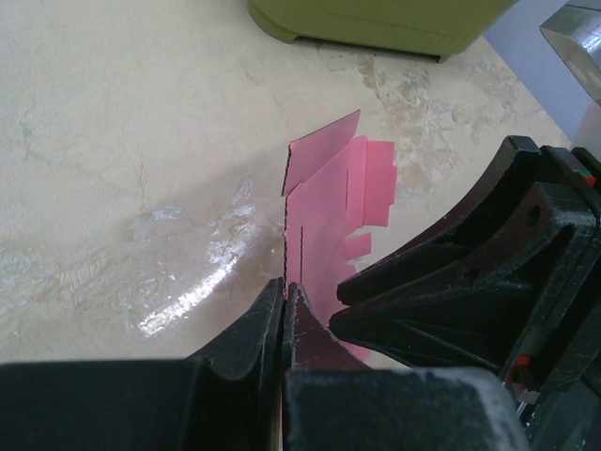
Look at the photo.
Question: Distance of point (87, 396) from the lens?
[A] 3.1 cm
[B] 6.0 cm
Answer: A

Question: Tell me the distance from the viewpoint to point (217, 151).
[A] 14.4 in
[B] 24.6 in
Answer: A

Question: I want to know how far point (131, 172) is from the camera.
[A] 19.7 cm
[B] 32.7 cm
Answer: B

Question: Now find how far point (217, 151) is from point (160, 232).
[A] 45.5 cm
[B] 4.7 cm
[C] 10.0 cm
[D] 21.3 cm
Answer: C

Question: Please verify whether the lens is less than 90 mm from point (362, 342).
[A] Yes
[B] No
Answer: B

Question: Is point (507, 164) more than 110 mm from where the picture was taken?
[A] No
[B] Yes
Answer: B

